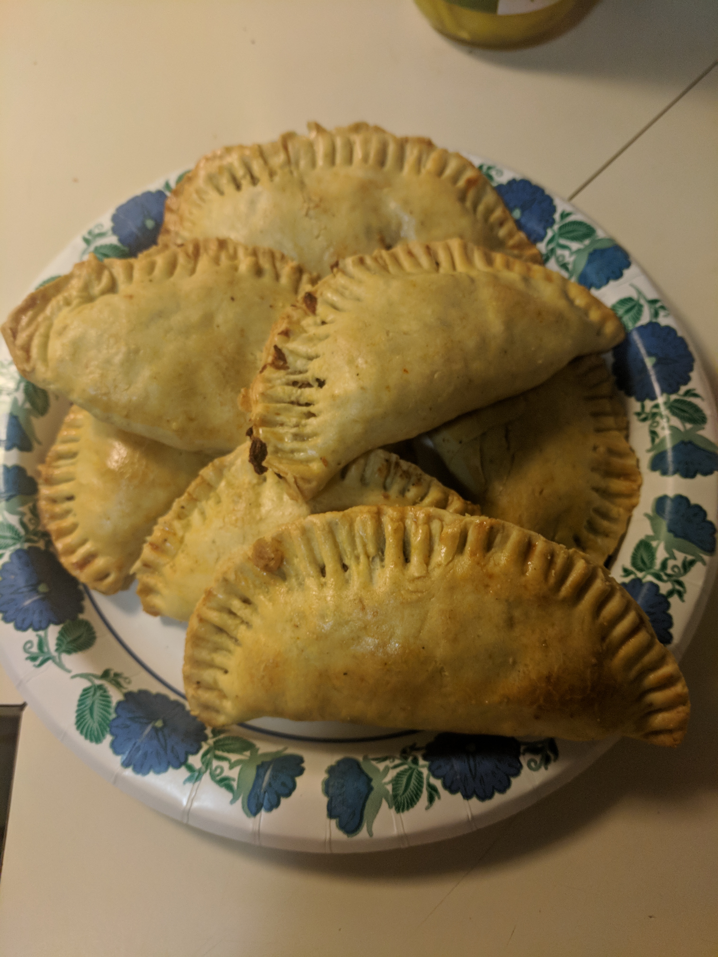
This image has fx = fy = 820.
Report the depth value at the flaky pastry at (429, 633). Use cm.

Its depth is about 23.9 cm.

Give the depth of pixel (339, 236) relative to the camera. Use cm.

Looks like 31.1 cm.

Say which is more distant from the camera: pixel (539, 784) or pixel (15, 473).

The farther one is pixel (15, 473).

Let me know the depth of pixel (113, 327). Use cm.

About 28.1 cm from the camera.

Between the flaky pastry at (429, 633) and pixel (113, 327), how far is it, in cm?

My estimate is 14.9 cm.

